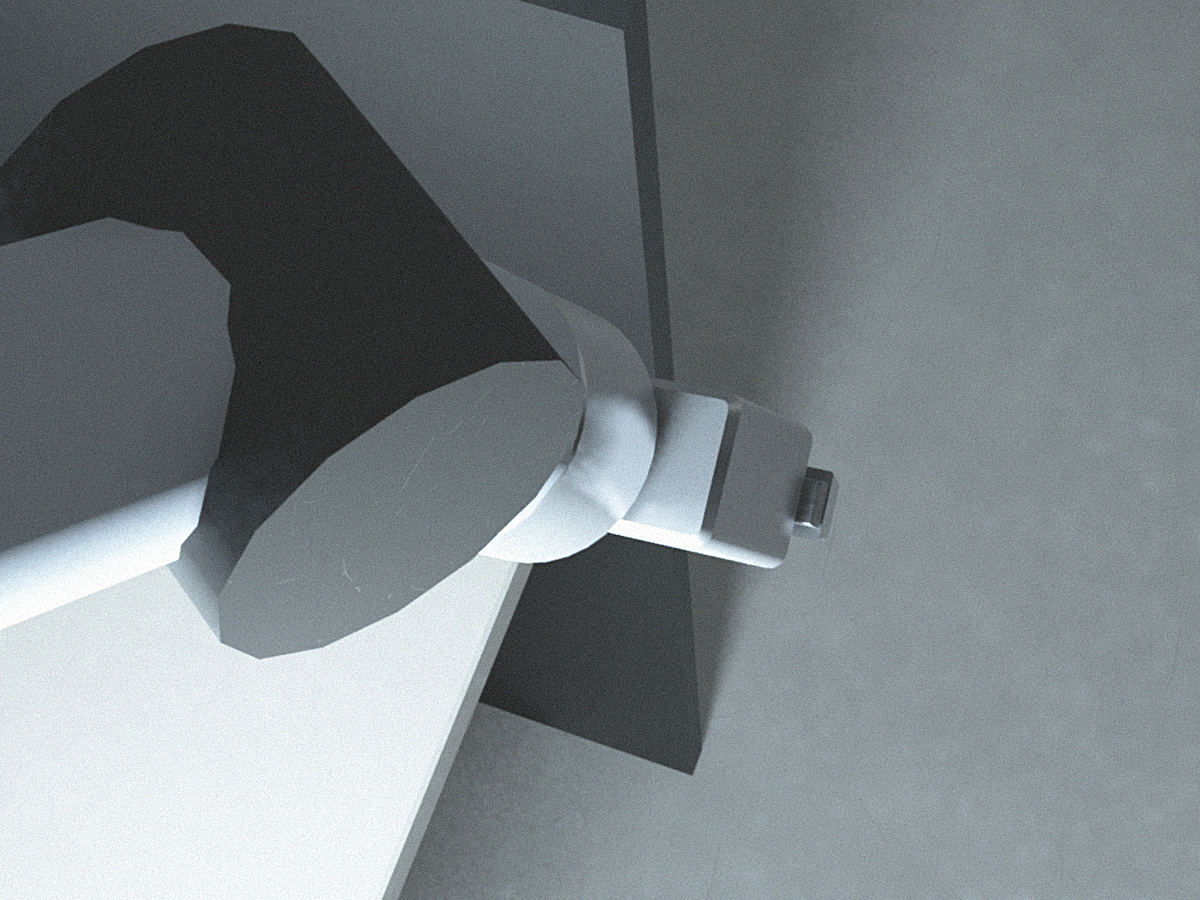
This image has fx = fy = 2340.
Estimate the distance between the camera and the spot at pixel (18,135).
101.6 cm
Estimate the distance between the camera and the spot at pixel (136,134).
42.1 cm
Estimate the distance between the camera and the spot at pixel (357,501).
41.5 cm
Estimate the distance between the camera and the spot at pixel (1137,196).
175.3 cm
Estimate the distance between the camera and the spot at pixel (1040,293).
172.7 cm
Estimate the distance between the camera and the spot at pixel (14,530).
37.6 cm
